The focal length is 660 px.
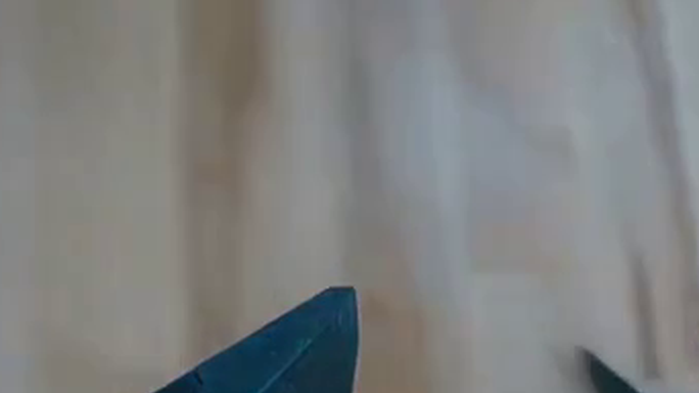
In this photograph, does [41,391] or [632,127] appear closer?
[41,391]

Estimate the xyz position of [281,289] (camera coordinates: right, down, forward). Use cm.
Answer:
(-2.0, 2.9, 21.6)

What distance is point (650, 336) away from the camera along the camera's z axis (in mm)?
215

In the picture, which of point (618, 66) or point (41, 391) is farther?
point (618, 66)

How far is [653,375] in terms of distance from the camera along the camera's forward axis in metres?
0.213

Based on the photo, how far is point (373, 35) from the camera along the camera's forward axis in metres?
0.234

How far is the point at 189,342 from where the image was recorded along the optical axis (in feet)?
0.699

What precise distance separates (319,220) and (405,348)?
50 mm

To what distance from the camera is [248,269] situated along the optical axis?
0.713 feet

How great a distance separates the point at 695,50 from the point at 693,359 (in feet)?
0.383

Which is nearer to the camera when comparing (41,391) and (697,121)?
(41,391)

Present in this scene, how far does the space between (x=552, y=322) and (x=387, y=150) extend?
8.1 cm

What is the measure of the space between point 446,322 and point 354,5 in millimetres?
114

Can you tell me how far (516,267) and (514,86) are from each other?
0.064 metres

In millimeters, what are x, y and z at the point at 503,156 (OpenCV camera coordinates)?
(54, -14, 226)

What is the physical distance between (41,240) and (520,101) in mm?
159

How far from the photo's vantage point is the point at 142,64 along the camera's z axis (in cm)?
23.0

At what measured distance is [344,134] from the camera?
227 millimetres

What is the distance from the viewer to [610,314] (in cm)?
21.6

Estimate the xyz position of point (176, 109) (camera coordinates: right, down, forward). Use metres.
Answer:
(-0.054, -0.028, 0.227)

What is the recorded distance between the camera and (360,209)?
0.727 feet
